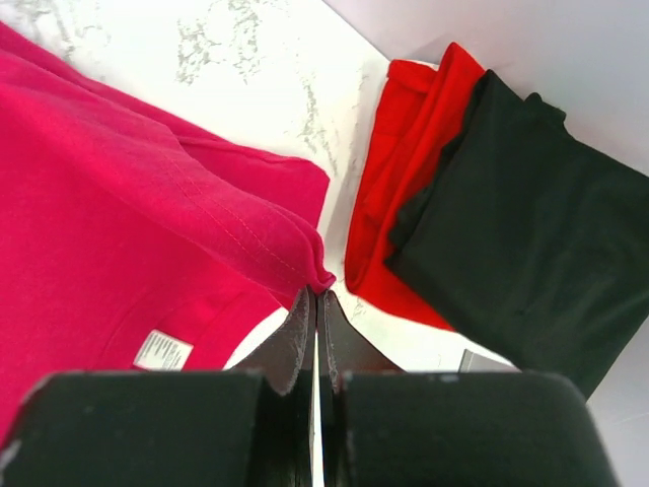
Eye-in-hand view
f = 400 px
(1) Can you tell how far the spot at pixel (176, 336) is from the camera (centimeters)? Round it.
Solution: 28 cm
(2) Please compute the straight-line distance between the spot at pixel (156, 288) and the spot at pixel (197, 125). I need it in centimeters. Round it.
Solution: 12 cm
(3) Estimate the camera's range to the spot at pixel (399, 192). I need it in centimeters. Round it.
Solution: 30 cm
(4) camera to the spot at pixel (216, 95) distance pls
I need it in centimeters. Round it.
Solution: 30 cm
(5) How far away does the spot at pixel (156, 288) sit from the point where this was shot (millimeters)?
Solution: 264 mm
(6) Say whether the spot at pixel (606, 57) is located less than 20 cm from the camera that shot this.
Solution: no
